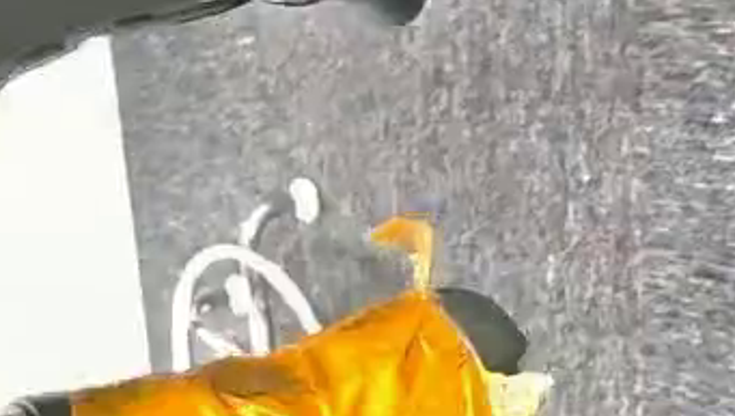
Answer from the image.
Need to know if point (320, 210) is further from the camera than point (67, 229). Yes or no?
no

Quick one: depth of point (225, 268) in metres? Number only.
1.23

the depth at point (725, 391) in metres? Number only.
0.73

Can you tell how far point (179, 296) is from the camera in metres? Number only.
1.31

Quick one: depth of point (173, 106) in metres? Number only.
1.32

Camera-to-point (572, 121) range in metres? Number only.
0.80

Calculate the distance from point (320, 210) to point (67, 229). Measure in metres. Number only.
0.48

